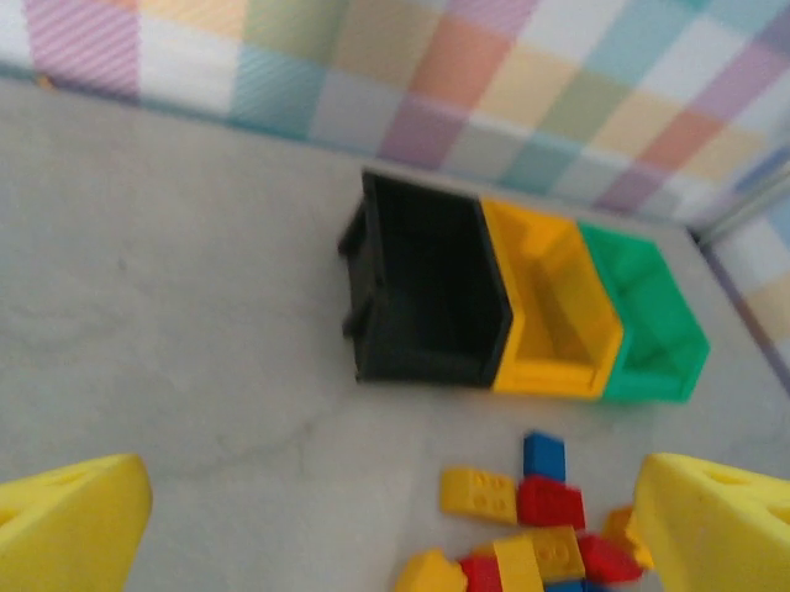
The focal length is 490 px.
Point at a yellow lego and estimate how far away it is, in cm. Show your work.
Position in the image: (470, 492)
Endpoints: (440, 486), (514, 500)
Span in pixels = √((514 − 440)² + (500 − 486)²) = 75 px
Actual span ≈ 5.8 cm
Distance = focal length × actual span ÷ span in pixels = 490 × 5.8 ÷ 75 = 37.9 cm
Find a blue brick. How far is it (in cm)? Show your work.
Position in the image: (544, 450)
Endpoints: (544, 433), (544, 475)
Span in pixels = 475 − 433 = 42 px
Actual span ≈ 3.5 cm
Distance = focal length × actual span ÷ span in pixels = 490 × 3.5 ÷ 42 = 40.8 cm
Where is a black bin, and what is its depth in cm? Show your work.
Position in the image: (428, 320)
Endpoints: (349, 275), (501, 282)
Span in pixels = √((501 − 349)² + (282 − 275)²) = 152 px
Actual span ≈ 13.2 cm
Distance = focal length × actual span ÷ span in pixels = 490 × 13.2 ÷ 152 = 42.6 cm
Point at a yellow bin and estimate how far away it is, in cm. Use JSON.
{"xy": [563, 342], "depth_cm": 48.7}
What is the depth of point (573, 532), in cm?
36.7
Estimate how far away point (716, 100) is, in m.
0.601
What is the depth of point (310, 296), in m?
0.423
